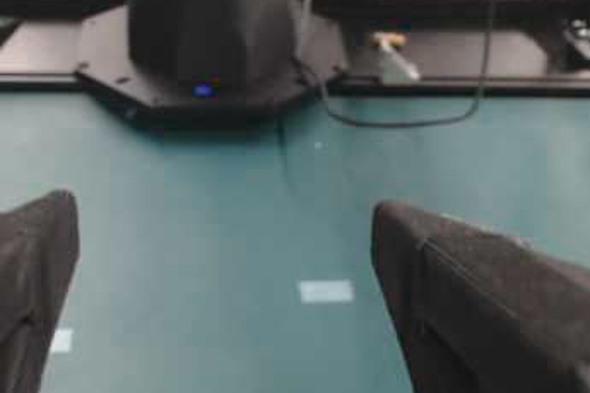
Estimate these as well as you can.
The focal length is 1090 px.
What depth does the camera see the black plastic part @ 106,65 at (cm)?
81.7
